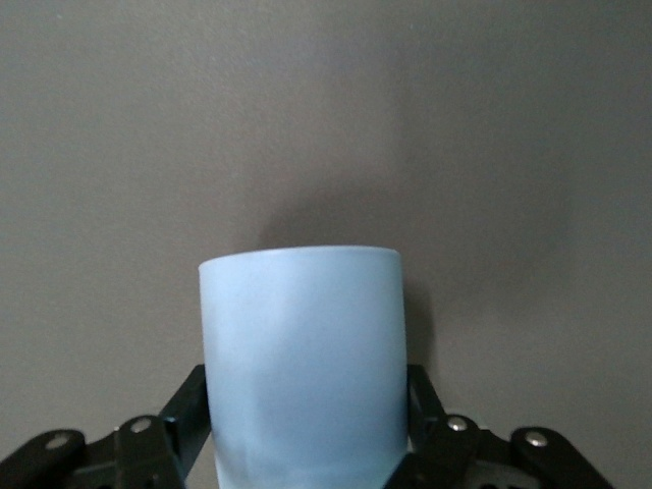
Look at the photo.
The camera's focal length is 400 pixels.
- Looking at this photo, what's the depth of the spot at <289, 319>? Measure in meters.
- Somewhere near 0.114 meters.
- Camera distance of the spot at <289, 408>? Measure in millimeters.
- It's about 114 millimeters away.
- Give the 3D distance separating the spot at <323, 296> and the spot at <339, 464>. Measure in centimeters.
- Roughly 4.9 centimeters.
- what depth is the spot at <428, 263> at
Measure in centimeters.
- Somewhere near 18.3 centimeters.
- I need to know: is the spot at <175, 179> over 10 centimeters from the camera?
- yes
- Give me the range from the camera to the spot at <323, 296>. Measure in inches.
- Roughly 4.5 inches from the viewpoint.
